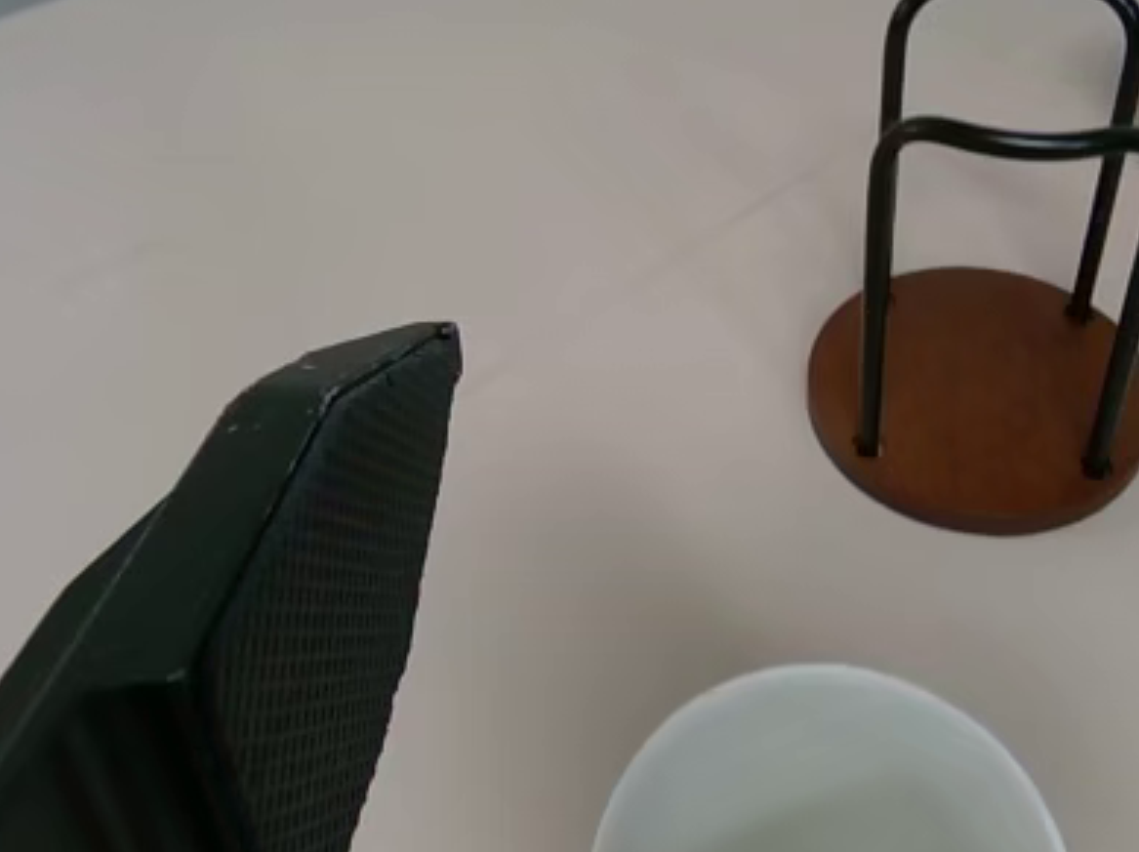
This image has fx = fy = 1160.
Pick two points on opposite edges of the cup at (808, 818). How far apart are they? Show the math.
True size ≈ 7.0 cm
Endpoints: (604, 818), (1049, 818)
Size in the image = 1049 - 604 = 445 px
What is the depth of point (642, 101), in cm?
49.3
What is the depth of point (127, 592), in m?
0.062
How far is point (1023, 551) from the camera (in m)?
0.313
